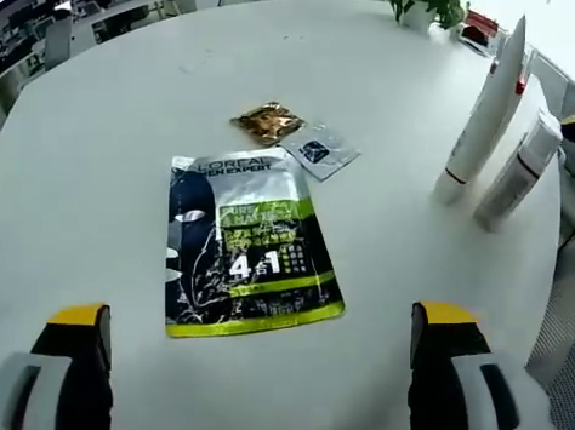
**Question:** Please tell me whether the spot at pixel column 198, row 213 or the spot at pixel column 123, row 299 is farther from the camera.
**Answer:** Farther: the spot at pixel column 198, row 213

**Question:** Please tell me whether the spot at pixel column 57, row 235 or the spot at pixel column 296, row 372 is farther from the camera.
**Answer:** Farther: the spot at pixel column 57, row 235

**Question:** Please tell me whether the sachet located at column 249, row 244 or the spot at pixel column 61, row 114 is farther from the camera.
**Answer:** Farther: the spot at pixel column 61, row 114

